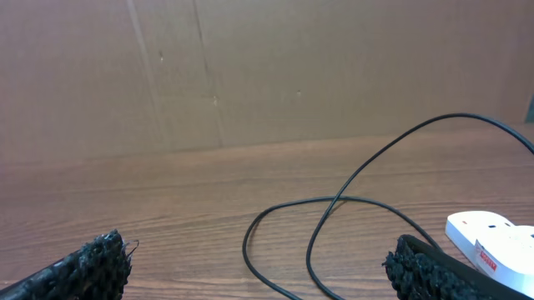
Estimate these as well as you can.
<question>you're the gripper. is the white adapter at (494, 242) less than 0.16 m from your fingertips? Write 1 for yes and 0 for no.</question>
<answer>0</answer>
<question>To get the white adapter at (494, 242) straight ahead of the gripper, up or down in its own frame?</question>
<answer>down</answer>
